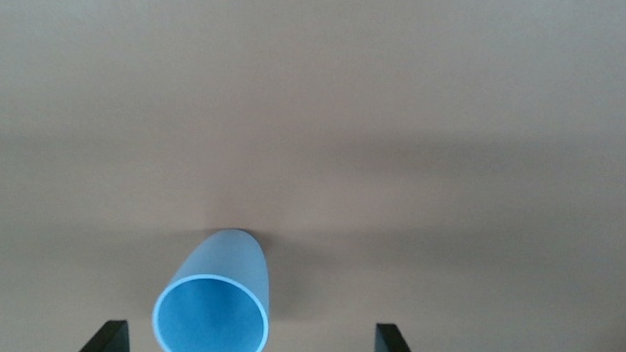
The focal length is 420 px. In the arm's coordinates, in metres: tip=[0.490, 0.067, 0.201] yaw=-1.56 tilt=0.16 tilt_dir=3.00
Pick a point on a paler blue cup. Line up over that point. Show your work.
Paler blue cup: pixel (209, 320)
Where the gripper would land: (273, 186)
Offset right in the image: about -0.051 m
Offset up in the image: about -0.093 m
Image right, in the arm's axes = (cos(yaw), sin(yaw)) = (cos(-1.56), sin(-1.56)) = (0.011, -1.000)
Image up, in the arm's axes = (-sin(yaw), cos(yaw)) = (1.000, 0.011)
Move = offset right * image right + offset up * image up = -0.051 * (0.011, -1.000) + (-0.093) * (1.000, 0.011) = (-0.094, 0.050) m
New position = tip + move = (0.490, 0.067) + (-0.094, 0.050) = (0.396, 0.117) m
Distance to move = sqrt((-0.094)^2 + 0.050^2) = 0.106 m
Already lined up (within 0.02 m)? 0.106 >= 0.02, so no
